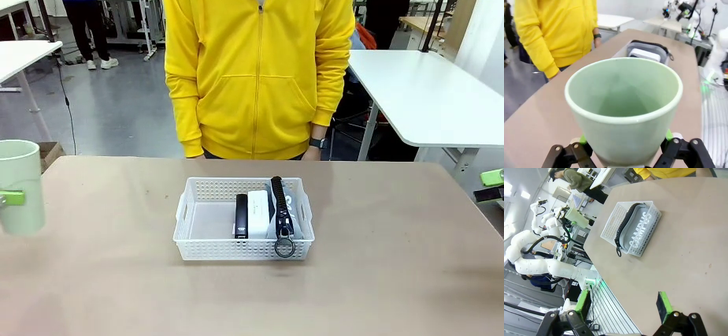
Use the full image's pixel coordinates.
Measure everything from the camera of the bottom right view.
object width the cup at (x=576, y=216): 0.087 m
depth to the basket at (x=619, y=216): 0.674 m
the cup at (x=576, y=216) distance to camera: 0.812 m
